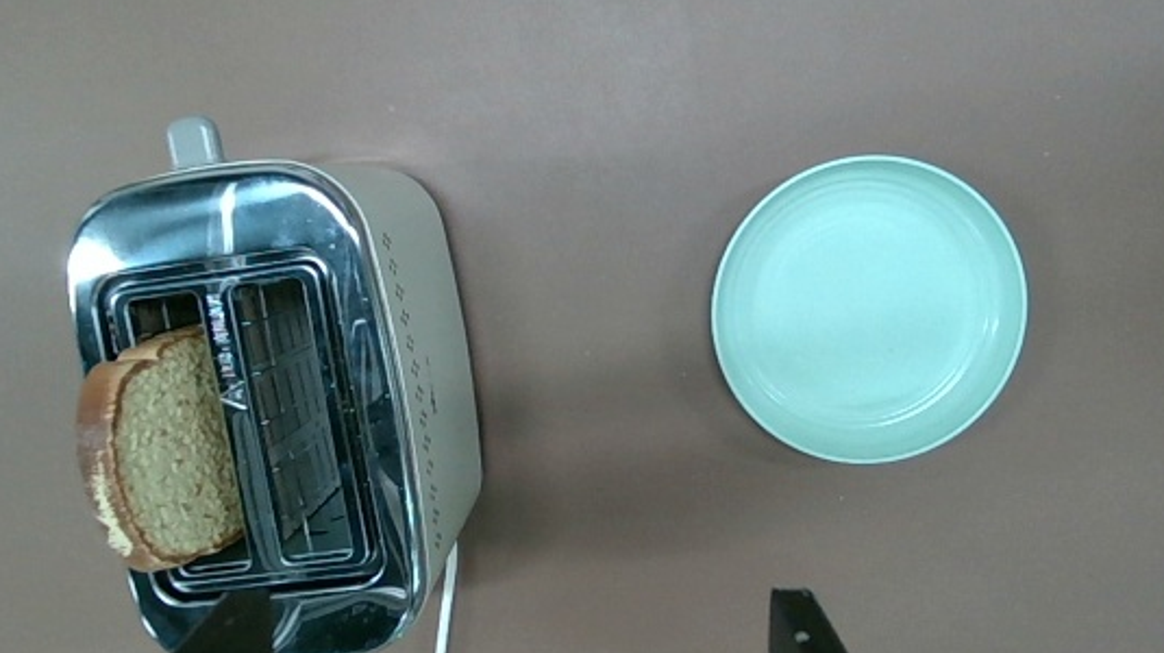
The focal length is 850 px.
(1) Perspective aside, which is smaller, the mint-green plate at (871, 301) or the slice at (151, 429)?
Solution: the slice
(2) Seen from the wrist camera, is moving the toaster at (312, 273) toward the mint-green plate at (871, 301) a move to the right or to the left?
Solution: right
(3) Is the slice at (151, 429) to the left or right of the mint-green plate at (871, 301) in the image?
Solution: left
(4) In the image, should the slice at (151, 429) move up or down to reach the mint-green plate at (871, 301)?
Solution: up
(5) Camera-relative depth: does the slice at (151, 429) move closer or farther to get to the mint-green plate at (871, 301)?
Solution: farther
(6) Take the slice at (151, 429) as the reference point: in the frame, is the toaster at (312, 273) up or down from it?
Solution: up
